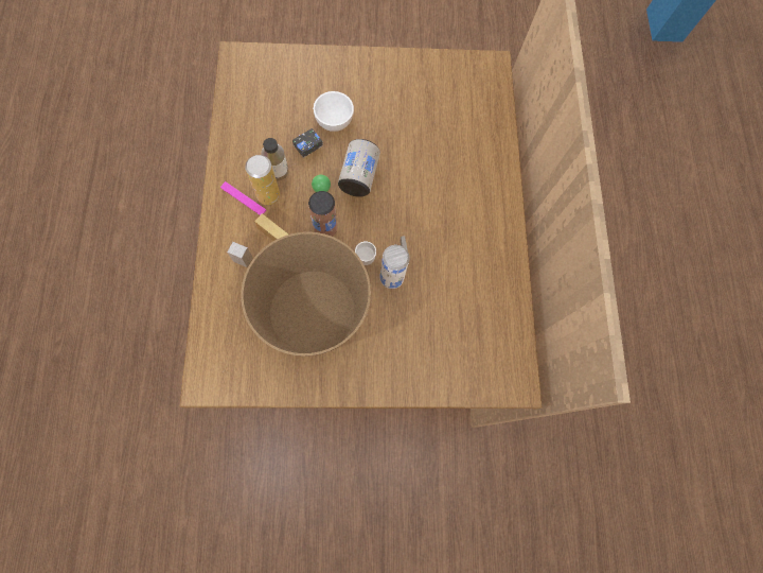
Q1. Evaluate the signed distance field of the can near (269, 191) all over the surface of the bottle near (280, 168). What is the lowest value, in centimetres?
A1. approx. 1.3 centimeters

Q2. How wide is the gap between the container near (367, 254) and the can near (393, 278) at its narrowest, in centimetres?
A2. approx. 2.7 centimeters

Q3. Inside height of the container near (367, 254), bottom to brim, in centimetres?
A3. approx. 2.3 centimeters

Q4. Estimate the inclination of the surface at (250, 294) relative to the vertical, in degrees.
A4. approx. 10 degrees

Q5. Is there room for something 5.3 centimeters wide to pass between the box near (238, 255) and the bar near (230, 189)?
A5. yes

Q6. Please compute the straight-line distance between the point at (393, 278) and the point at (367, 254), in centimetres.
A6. approx. 11.7 centimeters

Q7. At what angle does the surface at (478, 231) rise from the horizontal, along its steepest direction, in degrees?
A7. approx. 0 degrees

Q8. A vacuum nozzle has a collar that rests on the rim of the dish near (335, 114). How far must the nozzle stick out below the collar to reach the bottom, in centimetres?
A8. approx. 2.6 centimeters

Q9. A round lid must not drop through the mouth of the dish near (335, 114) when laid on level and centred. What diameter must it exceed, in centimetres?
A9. approx. 8.8 centimeters

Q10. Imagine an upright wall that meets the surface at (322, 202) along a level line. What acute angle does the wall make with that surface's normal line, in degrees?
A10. approx. 0 degrees

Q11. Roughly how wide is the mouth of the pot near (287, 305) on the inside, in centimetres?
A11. approx. 23.3 centimeters

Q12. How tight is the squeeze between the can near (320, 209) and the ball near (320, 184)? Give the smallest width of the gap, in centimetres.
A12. approx. 5.2 centimeters

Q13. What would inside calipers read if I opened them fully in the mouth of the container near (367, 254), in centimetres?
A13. approx. 4.2 centimeters

